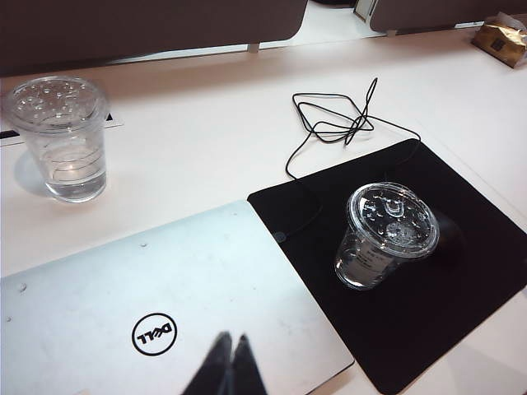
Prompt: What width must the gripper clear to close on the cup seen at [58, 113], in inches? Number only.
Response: 3.5

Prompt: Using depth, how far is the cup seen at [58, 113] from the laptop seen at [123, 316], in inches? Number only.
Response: 8.3

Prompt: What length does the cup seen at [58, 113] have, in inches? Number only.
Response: 5.4

